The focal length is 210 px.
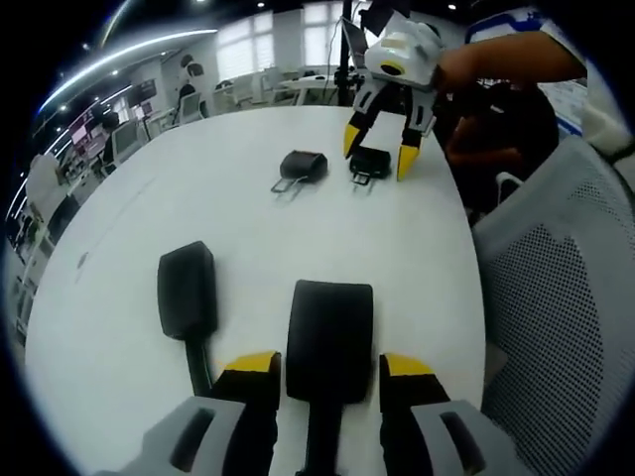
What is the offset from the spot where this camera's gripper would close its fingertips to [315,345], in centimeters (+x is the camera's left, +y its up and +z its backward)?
(1.0, 0.8, 0.8)

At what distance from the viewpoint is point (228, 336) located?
135mm

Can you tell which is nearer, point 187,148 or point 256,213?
point 256,213

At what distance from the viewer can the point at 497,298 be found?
18.0 centimetres

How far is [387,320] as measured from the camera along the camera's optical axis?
5.60 inches

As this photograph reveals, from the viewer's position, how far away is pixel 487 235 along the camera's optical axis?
0.186 meters

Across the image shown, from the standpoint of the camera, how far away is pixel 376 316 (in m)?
0.145

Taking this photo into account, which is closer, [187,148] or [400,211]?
[400,211]

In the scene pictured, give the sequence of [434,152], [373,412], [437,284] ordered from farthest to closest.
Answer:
[434,152], [437,284], [373,412]

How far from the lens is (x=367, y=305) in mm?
120

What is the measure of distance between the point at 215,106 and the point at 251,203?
3.878m

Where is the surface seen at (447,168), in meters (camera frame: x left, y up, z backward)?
(-0.201, 0.142, -0.286)

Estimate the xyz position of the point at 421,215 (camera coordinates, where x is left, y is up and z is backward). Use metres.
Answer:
(-0.103, 0.042, -0.211)

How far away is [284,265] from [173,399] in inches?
5.89

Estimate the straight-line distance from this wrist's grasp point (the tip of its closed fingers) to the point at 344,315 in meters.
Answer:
0.024

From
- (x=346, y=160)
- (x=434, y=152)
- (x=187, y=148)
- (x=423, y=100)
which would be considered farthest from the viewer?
(x=187, y=148)

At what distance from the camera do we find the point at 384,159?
24.8 centimetres

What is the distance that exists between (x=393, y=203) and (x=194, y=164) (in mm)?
358

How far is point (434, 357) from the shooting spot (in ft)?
0.402

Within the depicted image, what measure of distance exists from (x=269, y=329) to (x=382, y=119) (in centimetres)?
53.3

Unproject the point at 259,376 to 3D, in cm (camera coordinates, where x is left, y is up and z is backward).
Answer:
(3.1, -5.6, -8.1)

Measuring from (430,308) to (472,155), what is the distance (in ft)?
2.834

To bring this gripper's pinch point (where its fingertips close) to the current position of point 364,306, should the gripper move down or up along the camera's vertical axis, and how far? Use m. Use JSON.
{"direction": "up", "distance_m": 0.027}

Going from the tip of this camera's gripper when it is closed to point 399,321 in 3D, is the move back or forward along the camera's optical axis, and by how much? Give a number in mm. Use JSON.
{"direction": "forward", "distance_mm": 26}

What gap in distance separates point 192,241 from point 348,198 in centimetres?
17.8

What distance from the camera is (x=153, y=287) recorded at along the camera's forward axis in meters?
0.158
